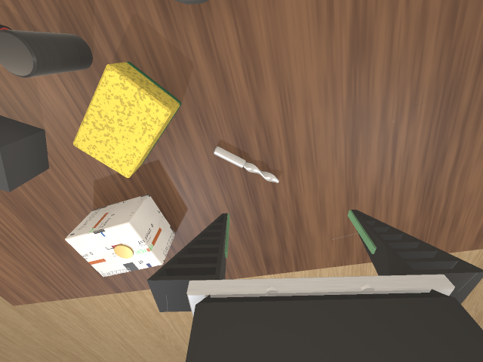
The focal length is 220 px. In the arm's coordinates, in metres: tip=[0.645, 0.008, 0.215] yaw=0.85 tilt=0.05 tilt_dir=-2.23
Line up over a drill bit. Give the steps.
Drill bit: pixel (244, 164)
Going straight down, the gripper lands at: (272, 138)
Gap right in the image ≈ -0.032 m
Gap up in the image ≈ -0.026 m
Image right, in the arm's axes = (cos(yaw), sin(yaw)) = (cos(0.85), sin(0.85)) = (0.660, 0.751)
Image up, in the arm's axes = (-sin(yaw), cos(yaw)) = (-0.751, 0.660)
Move = gap right * image right + gap up * image up = -0.032 * (0.660, 0.751) + (-0.026) * (-0.751, 0.660) = (-0.002, -0.041) m
Goal = tip + move = (0.645, 0.008) + (-0.002, -0.041) = (0.643, -0.033) m
Distance to move = sqrt((-0.002)^2 + (-0.041)^2) = 0.041 m
Lined up before moving (within 0.02 m)? 0.041 >= 0.02, so no
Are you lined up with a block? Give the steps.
Block: pixel (20, 153)
Going straight down, the gripper lands at: (272, 138)
Gap right in the image ≈ -0.259 m
Gap up in the image ≈ 0.002 m
Image right, in the arm's axes = (cos(yaw), sin(yaw)) = (cos(0.85), sin(0.85)) = (0.660, 0.751)
Image up, in the arm's axes = (-sin(yaw), cos(yaw)) = (-0.751, 0.660)
Move = gap right * image right + gap up * image up = -0.259 * (0.660, 0.751) + 0.002 * (-0.751, 0.660) = (-0.172, -0.193) m
Goal = tip + move = (0.645, 0.008) + (-0.172, -0.193) = (0.473, -0.185) m
Distance to move = sqrt((-0.172)^2 + (-0.193)^2) = 0.259 m
Lined up (within 0.02 m)? 0.259 >= 0.02, so no
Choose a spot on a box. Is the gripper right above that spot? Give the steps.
Box: pixel (124, 228)
Going straight down, the gripper lands at: (272, 138)
Gap right in the image ≈ -0.164 m
Gap up in the image ≈ -0.080 m
Image right, in the arm's axes = (cos(yaw), sin(yaw)) = (cos(0.85), sin(0.85)) = (0.660, 0.751)
Image up, in the arm's axes = (-sin(yaw), cos(yaw)) = (-0.751, 0.660)
Move = gap right * image right + gap up * image up = -0.164 * (0.660, 0.751) + (-0.080) * (-0.751, 0.660) = (-0.048, -0.176) m
Goal = tip + move = (0.645, 0.008) + (-0.048, -0.176) = (0.597, -0.168) m
Distance to move = sqrt((-0.048)^2 + (-0.176)^2) = 0.182 m
Lined up (within 0.02 m)? 0.182 >= 0.02, so no
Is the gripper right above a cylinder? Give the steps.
Cylinder: pixel (42, 53)
Going straight down, the gripper lands at: (272, 138)
Gap right in the image ≈ -0.169 m
Gap up in the image ≈ 0.087 m
Image right, in the arm's axes = (cos(yaw), sin(yaw)) = (cos(0.85), sin(0.85)) = (0.660, 0.751)
Image up, in the arm's axes = (-sin(yaw), cos(yaw)) = (-0.751, 0.660)
Move = gap right * image right + gap up * image up = -0.169 * (0.660, 0.751) + 0.087 * (-0.751, 0.660) = (-0.177, -0.069) m
Goal = tip + move = (0.645, 0.008) + (-0.177, -0.069) = (0.468, -0.061) m
Distance to move = sqrt((-0.177)^2 + (-0.069)^2) = 0.190 m
Lined up (within 0.02 m)? 0.190 >= 0.02, so no
